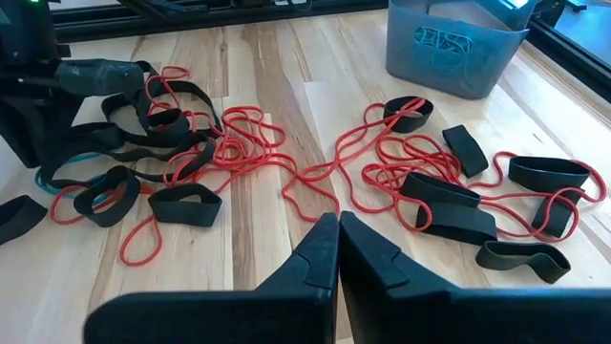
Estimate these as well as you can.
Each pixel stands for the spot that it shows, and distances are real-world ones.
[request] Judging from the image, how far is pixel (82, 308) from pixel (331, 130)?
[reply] ~24.6 centimetres
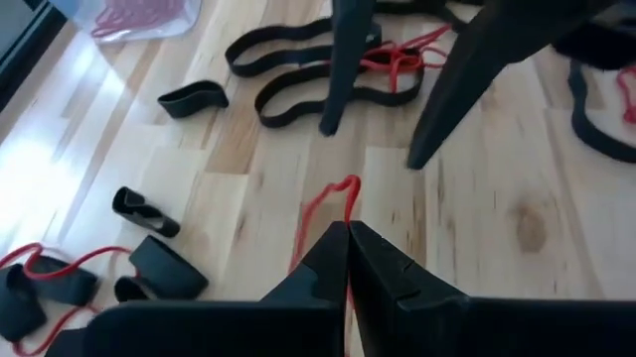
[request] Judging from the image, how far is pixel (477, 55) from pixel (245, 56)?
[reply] ~25.6 centimetres
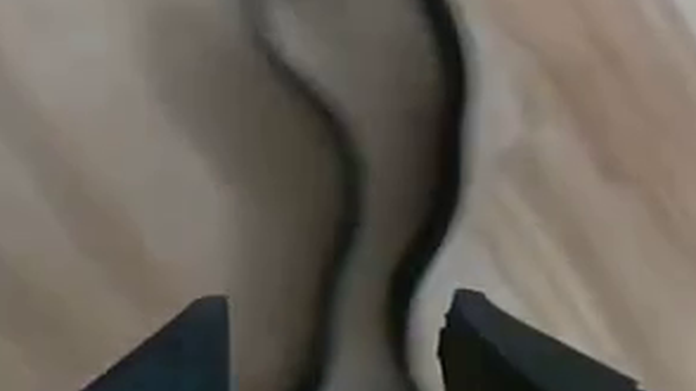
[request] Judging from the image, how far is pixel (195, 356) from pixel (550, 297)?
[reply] ~9.7 centimetres
